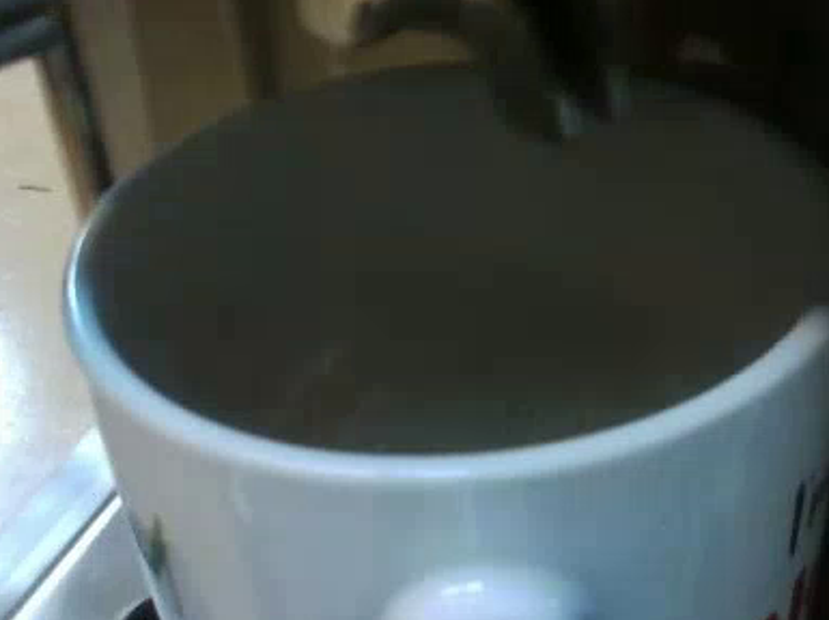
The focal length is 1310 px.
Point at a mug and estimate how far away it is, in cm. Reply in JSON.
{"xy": [657, 534], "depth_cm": 11.8}
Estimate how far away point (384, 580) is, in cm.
11.5
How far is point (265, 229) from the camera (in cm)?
16.2
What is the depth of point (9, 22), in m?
0.11
